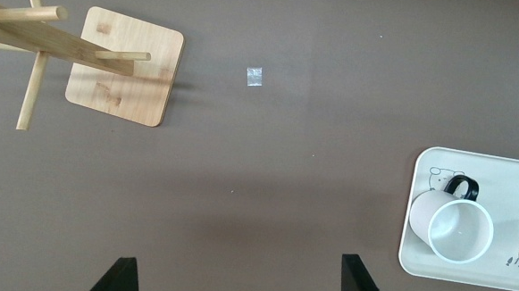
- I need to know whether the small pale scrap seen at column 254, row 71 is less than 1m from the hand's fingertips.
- yes
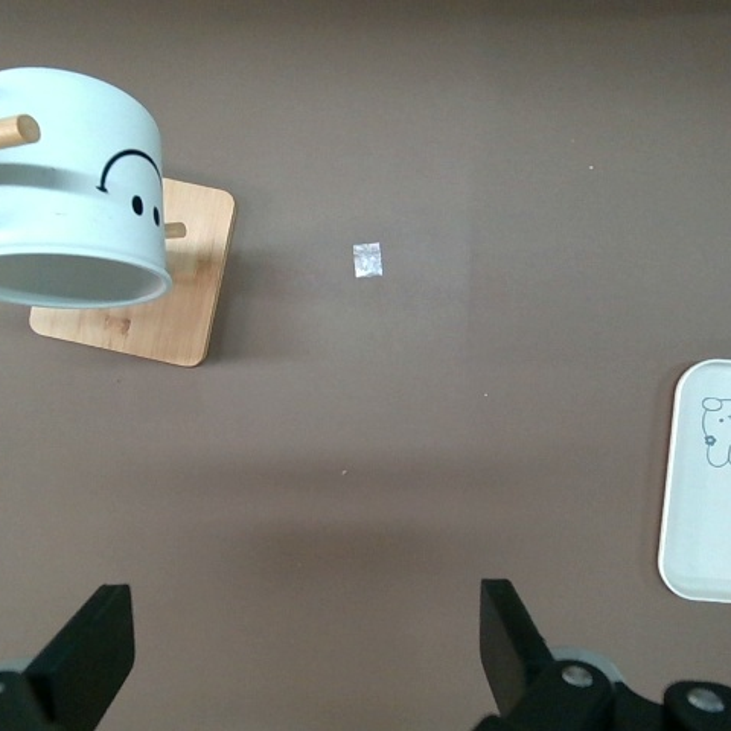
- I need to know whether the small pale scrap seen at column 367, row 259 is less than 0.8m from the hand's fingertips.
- yes
